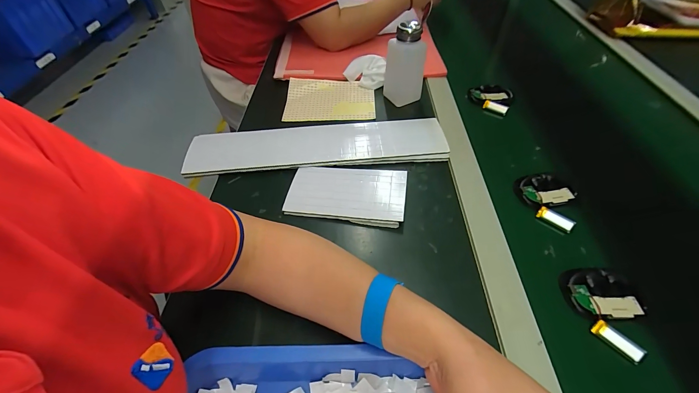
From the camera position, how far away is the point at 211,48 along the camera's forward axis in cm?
74.6

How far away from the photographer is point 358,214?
39.3cm

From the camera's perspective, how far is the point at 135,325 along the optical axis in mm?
182

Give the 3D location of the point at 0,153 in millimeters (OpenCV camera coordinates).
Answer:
(-160, -20, 137)

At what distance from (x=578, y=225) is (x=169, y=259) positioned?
458mm

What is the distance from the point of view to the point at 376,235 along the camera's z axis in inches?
15.07

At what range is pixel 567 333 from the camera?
0.316m

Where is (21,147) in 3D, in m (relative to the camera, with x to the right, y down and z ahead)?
(-0.159, -0.024, 0.145)

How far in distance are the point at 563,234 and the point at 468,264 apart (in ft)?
0.474

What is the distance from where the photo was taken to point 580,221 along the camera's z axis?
38.8 cm

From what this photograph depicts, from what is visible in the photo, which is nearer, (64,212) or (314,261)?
(64,212)

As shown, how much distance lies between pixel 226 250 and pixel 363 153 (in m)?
0.266

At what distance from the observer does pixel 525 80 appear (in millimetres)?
993

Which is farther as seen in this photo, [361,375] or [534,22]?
[534,22]

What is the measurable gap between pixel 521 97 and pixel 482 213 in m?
0.679

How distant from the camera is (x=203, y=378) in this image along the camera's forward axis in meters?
0.267

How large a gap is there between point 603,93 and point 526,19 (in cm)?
44.6

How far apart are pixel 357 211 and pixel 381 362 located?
0.182m

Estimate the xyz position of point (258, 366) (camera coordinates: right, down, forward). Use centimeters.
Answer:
(-8.2, 15.4, 27.0)

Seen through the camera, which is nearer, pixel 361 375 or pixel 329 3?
pixel 361 375

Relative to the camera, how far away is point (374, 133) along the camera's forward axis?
504mm

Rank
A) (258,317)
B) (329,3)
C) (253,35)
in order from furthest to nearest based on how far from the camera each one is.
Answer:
(253,35)
(329,3)
(258,317)

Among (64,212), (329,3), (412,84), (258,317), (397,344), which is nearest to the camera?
(64,212)
